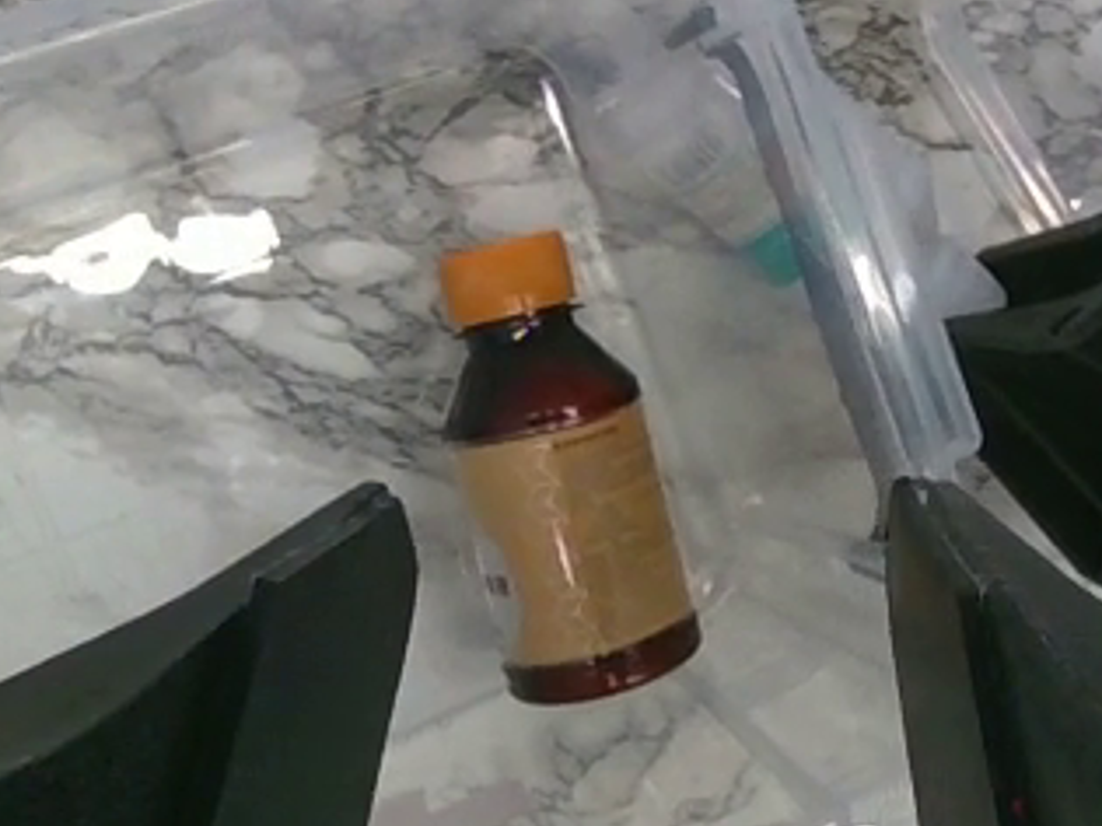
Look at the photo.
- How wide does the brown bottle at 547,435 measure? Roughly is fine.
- around 0.04 meters
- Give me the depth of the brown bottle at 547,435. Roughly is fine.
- around 0.28 meters
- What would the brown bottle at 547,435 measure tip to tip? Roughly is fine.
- around 0.10 meters
